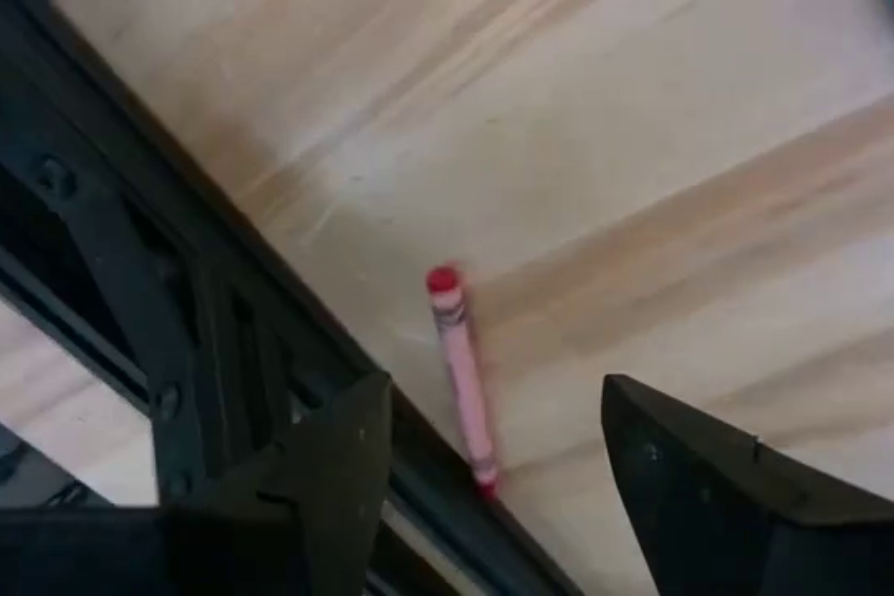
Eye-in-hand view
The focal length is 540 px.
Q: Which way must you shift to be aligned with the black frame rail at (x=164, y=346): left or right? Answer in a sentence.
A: Horizontally, the black frame rail at (x=164, y=346) is offset from the gripper to the left.
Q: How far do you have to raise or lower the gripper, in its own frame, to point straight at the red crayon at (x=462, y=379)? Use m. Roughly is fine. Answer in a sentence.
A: The gripper's vertical error to the red crayon at (x=462, y=379), expressed in its own frame, is 0.02 meters down.
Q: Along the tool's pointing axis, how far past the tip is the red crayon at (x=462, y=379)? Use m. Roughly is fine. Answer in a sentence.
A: The approach-axis offset between the TCP and the red crayon at (x=462, y=379) is 0.05 meters.
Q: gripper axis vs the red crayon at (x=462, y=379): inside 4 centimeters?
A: yes
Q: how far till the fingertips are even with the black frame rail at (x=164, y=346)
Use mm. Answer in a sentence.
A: The gripper's remaining advance to be level with the black frame rail at (x=164, y=346) is 14 millimeters.
